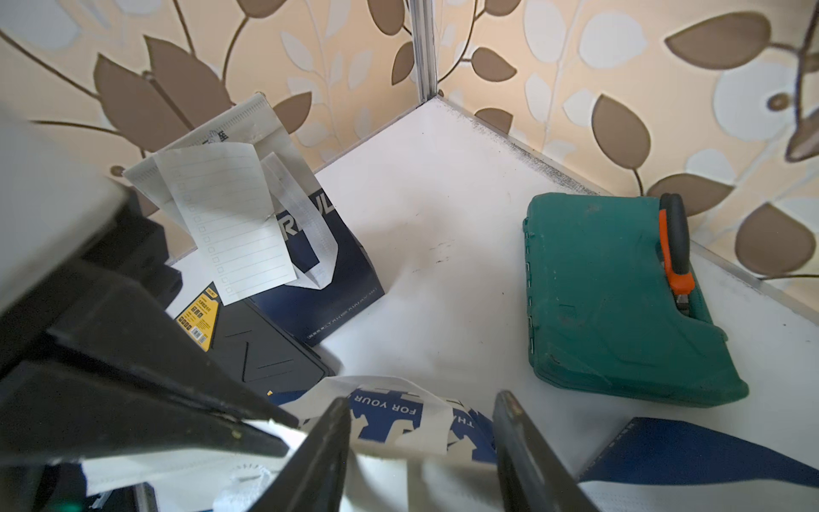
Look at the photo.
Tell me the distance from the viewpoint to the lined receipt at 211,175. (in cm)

The camera is 23.1 centimeters from the lined receipt at 211,175.

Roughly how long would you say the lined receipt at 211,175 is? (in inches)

Around 5.1 inches long.

